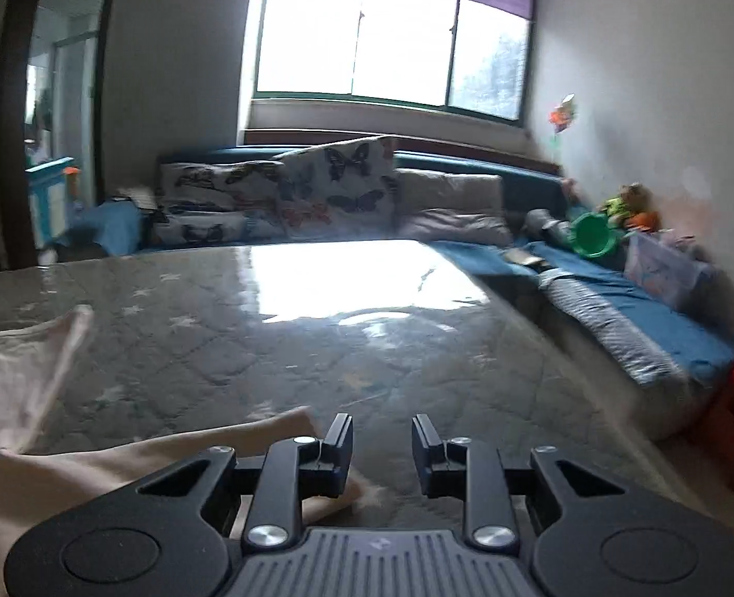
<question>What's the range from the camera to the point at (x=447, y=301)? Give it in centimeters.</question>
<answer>43.3</answer>
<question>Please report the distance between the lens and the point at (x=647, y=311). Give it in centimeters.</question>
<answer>124.3</answer>
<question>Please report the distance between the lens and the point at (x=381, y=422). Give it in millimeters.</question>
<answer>253</answer>
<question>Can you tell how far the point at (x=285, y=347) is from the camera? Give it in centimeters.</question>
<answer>32.4</answer>
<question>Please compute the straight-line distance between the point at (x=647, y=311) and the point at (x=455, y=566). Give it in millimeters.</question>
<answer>1631</answer>
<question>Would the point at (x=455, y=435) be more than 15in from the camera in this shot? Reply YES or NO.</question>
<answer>NO</answer>
